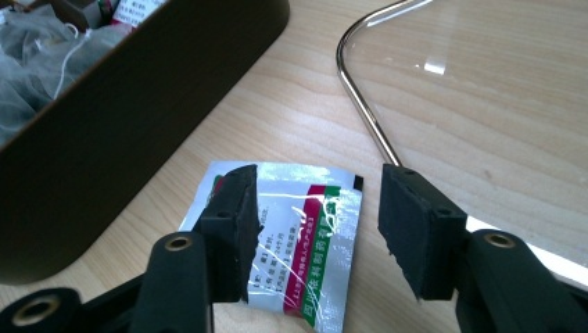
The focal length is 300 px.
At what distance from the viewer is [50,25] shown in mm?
159

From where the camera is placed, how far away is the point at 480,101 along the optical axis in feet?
0.48

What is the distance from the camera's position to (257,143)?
16.5cm

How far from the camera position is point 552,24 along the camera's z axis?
0.522 ft

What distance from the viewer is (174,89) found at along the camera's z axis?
15.4 centimetres

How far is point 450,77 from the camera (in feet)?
0.52

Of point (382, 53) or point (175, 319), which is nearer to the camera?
point (175, 319)

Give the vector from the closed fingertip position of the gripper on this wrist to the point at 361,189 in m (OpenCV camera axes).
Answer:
(0.022, 0.004, 0.024)

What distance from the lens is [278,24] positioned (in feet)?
0.65

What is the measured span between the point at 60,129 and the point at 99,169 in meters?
0.03

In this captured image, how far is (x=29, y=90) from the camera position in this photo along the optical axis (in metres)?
0.15

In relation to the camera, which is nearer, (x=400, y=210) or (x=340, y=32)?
(x=400, y=210)

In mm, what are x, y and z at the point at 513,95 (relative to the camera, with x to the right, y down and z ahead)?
(106, -34, 144)

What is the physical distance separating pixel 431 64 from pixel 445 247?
12.8cm

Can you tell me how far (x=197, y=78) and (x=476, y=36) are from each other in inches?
6.12

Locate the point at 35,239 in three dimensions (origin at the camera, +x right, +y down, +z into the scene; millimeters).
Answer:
(-114, 32, 132)

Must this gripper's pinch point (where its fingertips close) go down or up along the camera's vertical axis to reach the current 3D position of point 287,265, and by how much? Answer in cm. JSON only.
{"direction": "down", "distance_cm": 3.5}

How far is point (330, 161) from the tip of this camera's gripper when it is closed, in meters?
0.04

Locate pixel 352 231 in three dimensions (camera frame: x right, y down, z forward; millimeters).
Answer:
(25, 27, 127)

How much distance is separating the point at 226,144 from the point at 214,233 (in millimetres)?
106

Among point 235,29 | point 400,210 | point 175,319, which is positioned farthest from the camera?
point 235,29

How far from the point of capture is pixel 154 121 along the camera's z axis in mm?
153

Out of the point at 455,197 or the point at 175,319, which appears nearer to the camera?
the point at 175,319

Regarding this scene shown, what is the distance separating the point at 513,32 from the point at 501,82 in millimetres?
37

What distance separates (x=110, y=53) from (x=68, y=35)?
6.0cm

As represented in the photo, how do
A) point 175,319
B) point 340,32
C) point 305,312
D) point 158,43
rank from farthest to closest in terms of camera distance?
point 340,32 → point 158,43 → point 305,312 → point 175,319

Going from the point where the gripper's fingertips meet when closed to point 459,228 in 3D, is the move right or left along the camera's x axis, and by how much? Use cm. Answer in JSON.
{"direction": "right", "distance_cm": 2.8}
